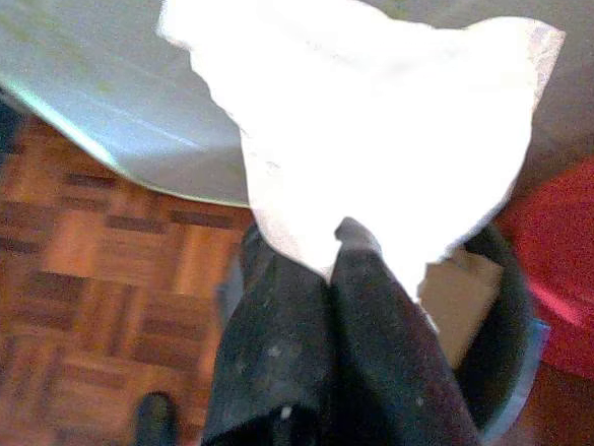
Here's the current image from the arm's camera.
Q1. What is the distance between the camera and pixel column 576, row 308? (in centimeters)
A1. 35.0

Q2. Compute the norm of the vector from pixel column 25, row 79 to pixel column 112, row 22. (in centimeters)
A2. 17.0

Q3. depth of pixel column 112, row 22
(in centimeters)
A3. 29.7

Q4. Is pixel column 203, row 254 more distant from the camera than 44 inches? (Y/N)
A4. N

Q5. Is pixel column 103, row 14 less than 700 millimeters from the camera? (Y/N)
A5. Y

